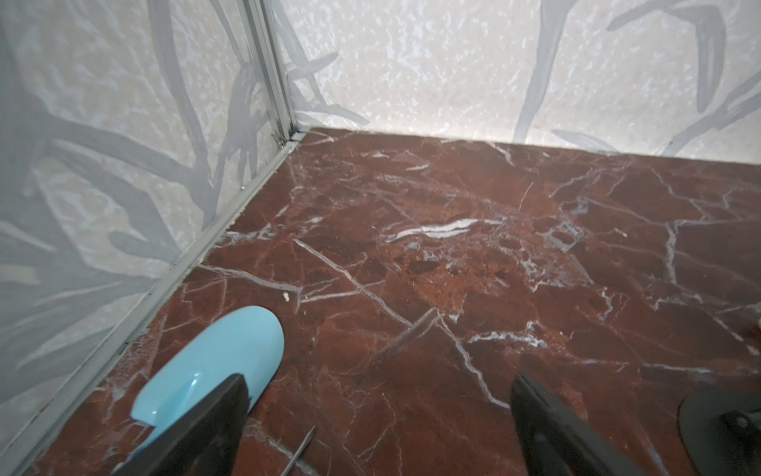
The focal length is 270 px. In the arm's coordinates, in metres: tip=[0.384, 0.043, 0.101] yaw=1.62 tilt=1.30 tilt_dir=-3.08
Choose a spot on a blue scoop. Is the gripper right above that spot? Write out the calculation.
Blue scoop: pixel (213, 363)
Going straight down, the gripper lands at: (383, 447)
Gap right in the picture ≈ -0.111 m
Gap up in the picture ≈ 0.041 m
Picture right, in the arm's axes = (cos(yaw), sin(yaw)) = (cos(1.62), sin(1.62)) = (-0.049, 0.999)
Picture up, in the arm's axes = (-sin(yaw), cos(yaw)) = (-0.999, -0.049)
Move = gap right * picture right + gap up * picture up = -0.111 * (-0.049, 0.999) + 0.041 * (-0.999, -0.049) = (-0.036, -0.113) m
Target = tip + move = (0.384, 0.043) + (-0.036, -0.113) = (0.348, -0.070) m
Length of the move = sqrt((-0.036)^2 + (-0.113)^2) = 0.119 m
Lined up (within 0.02 m)? 0.119 >= 0.02, so no
